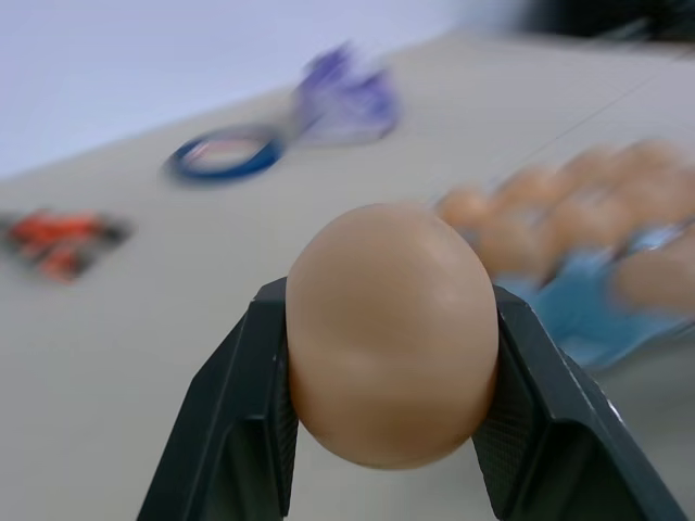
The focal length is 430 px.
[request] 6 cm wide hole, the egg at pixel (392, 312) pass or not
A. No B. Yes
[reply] B.
